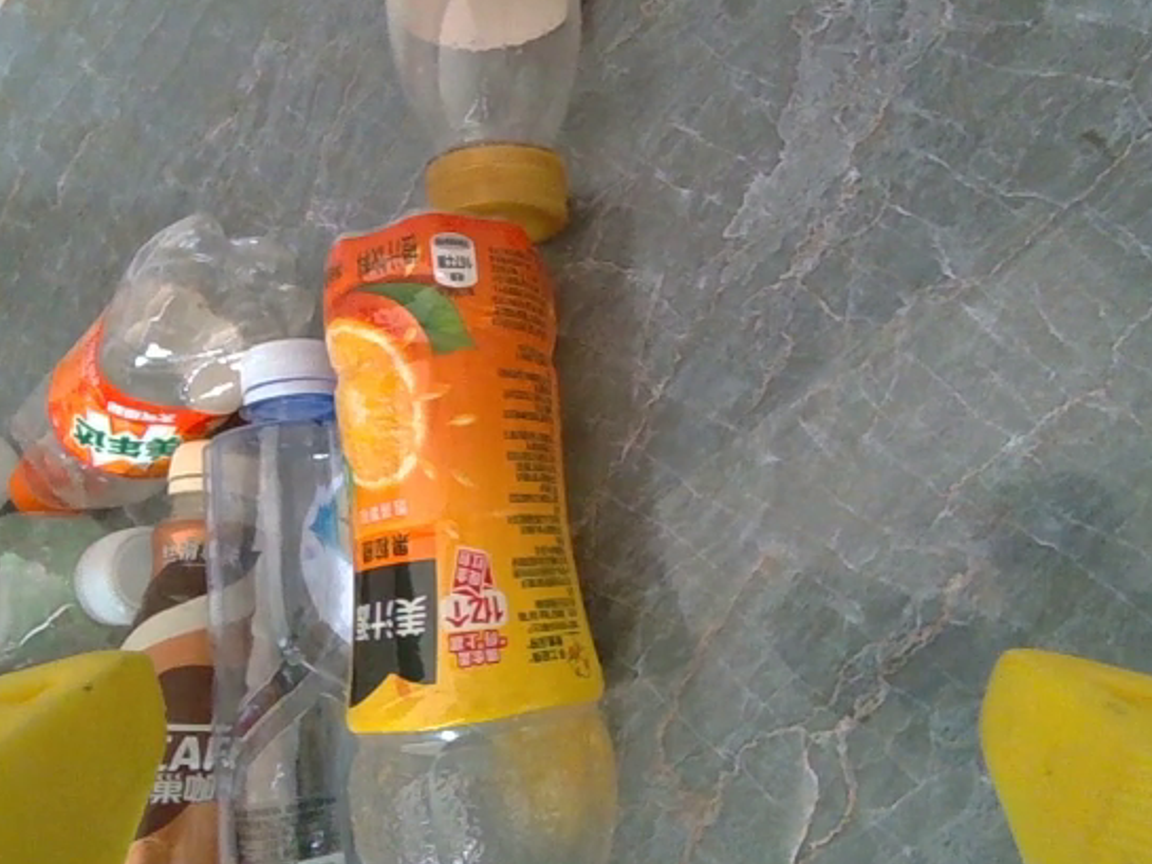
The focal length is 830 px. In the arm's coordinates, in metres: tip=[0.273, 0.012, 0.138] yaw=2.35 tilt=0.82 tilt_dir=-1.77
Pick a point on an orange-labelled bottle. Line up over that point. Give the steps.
Orange-labelled bottle: pixel (444, 533)
Going straight down, the gripper lands at: (837, 610)
Error right in the picture ≈ -0.074 m
Error up in the picture ≈ 0.019 m
Picture right, in the arm's axes = (cos(yaw), sin(yaw)) = (cos(2.35), sin(2.35)) = (-0.703, 0.711)
Picture up, in the arm's axes = (-sin(yaw), cos(yaw)) = (-0.711, -0.703)
Move = error right × picture right + error up × picture up = -0.074 × (-0.703, 0.711) + 0.019 × (-0.711, -0.703) = (0.039, -0.066) m
Goal = tip + move = (0.273, 0.012) + (0.039, -0.066) = (0.312, -0.054) m
Length of the move = √(0.039² + (-0.066)²) = 0.077 m
Lined up already (within 0.02 m)? 0.077 ≥ 0.02, so no
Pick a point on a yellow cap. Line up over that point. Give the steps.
Yellow cap: pixel (497, 195)
Going straight down, the gripper lands at: (837, 610)
Error right in the picture ≈ -0.071 m
Error up in the picture ≈ 0.107 m
Picture right, in the arm's axes = (cos(yaw), sin(yaw)) = (cos(2.35), sin(2.35)) = (-0.703, 0.711)
Picture up, in the arm's axes = (-sin(yaw), cos(yaw)) = (-0.711, -0.703)
Move = error right × picture right + error up × picture up = -0.071 × (-0.703, 0.711) + 0.107 × (-0.711, -0.703) = (-0.026, -0.126) m
Goal = tip + move = (0.273, 0.012) + (-0.026, -0.126) = (0.247, -0.114) m
Length of the move = √((-0.026)² + (-0.126)²) = 0.129 m
Lined up already (within 0.02 m)? 0.129 ≥ 0.02, so no
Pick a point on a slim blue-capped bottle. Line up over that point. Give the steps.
Slim blue-capped bottle: pixel (286, 575)
Going straight down, the gripper lands at: (837, 610)
Error right in the picture ≈ -0.135 m
Error up in the picture ≈ 0.008 m
Picture right, in the arm's axes = (cos(yaw), sin(yaw)) = (cos(2.35), sin(2.35)) = (-0.703, 0.711)
Picture up, in the arm's axes = (-sin(yaw), cos(yaw)) = (-0.711, -0.703)
Move = error right × picture right + error up × picture up = -0.135 × (-0.703, 0.711) + 0.008 × (-0.711, -0.703) = (0.089, -0.102) m
Goal = tip + move = (0.273, 0.012) + (0.089, -0.102) = (0.362, -0.090) m
Length of the move = √(0.089² + (-0.102)²) = 0.135 m
Lined up already (within 0.02 m)? 0.135 ≥ 0.02, so no
